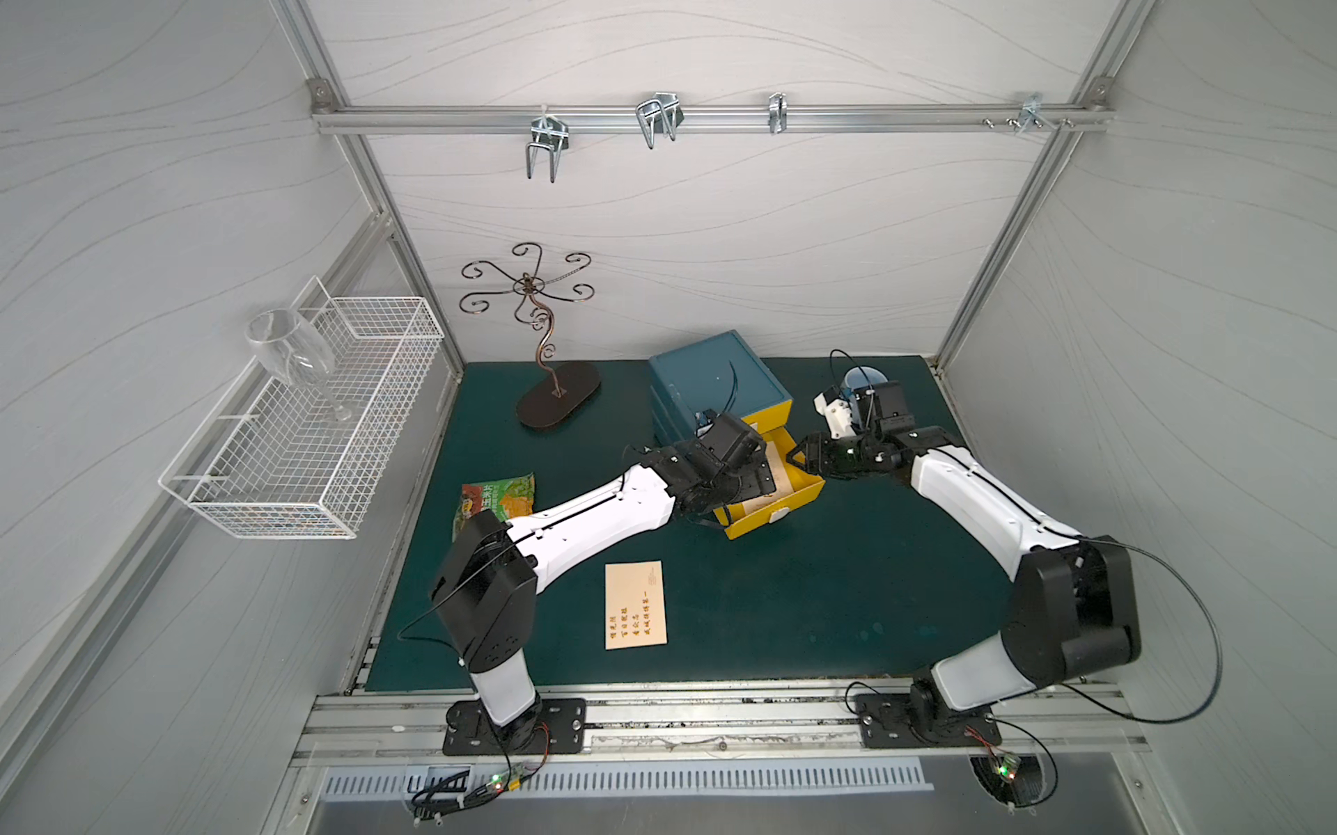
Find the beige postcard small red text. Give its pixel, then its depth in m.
(636, 614), 0.858 m
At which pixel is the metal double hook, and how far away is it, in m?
(551, 133), 0.798 m
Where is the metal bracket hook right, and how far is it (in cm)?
(1030, 112), 78.3 cm
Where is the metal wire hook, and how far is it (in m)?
(664, 111), 0.769 m
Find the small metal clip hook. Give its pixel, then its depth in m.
(777, 117), 0.797 m
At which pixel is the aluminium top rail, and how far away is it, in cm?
(347, 120), 79.5 cm
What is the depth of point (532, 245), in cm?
99.0
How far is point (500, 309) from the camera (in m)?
0.851
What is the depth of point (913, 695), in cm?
68.9
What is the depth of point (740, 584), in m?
0.898
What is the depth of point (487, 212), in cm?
96.9
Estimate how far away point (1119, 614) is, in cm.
45.2
